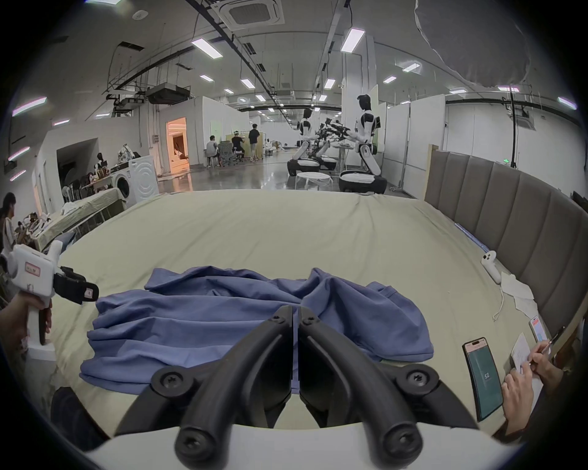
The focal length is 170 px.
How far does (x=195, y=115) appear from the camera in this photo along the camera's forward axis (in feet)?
17.124

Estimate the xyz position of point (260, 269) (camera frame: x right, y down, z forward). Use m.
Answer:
(-0.074, 0.076, 0.379)

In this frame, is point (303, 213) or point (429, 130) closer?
point (303, 213)

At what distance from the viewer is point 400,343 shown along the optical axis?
0.186 meters

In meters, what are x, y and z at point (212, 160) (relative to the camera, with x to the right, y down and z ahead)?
(-3.180, -2.894, 5.921)

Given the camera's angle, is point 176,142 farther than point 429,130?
Yes

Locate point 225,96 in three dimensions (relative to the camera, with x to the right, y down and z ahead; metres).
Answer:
(-3.194, -6.516, 6.085)

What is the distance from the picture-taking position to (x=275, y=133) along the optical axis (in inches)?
260.62

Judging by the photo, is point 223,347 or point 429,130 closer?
point 223,347

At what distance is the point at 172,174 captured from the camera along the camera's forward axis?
218.55 inches

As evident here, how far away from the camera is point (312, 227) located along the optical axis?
0.562 metres

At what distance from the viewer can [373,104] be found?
8.386 feet

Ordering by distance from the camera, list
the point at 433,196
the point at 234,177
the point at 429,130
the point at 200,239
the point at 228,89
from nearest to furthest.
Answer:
the point at 200,239, the point at 433,196, the point at 429,130, the point at 234,177, the point at 228,89

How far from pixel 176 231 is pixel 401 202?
1.105 m

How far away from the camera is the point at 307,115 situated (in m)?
3.263

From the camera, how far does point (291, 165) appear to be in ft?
12.221

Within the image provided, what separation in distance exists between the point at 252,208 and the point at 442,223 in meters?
0.870

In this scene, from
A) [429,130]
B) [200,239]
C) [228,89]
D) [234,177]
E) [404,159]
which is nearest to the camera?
[200,239]

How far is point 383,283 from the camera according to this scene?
0.336 m

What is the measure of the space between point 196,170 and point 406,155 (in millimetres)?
7013

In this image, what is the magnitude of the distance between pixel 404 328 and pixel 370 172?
269.3 cm

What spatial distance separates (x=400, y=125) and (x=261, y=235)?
3798 mm

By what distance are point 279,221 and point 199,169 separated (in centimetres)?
710.5
